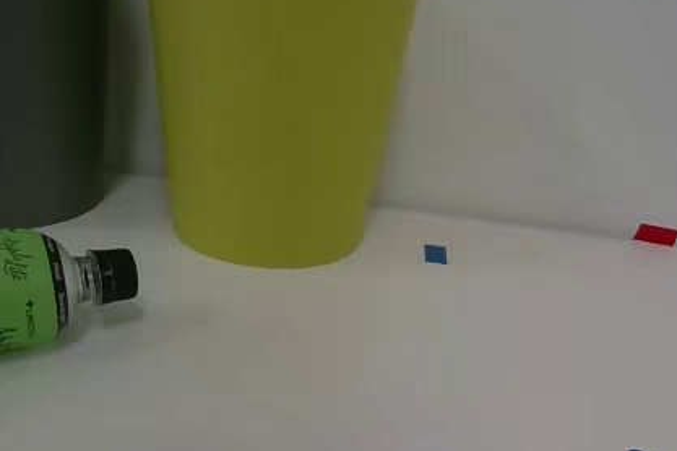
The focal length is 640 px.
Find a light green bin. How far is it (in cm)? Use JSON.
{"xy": [276, 78], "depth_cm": 40.5}
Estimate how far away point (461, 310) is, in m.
0.468
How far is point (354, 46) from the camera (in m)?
0.409
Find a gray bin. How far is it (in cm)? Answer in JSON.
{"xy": [49, 47], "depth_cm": 43.1}
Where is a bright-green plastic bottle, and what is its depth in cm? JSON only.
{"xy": [34, 283], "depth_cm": 32.0}
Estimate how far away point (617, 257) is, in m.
0.617
